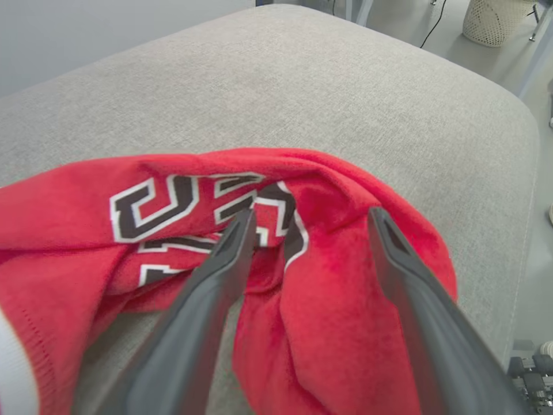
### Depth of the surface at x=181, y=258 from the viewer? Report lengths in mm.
140 mm, roughly.

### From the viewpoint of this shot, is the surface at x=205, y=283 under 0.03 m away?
No

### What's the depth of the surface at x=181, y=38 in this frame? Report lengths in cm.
Close to 34.8 cm.

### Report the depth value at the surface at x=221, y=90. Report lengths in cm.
About 27.8 cm.

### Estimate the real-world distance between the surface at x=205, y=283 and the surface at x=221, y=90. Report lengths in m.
Estimated: 0.245 m.

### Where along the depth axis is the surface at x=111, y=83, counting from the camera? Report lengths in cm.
Roughly 27.3 cm.

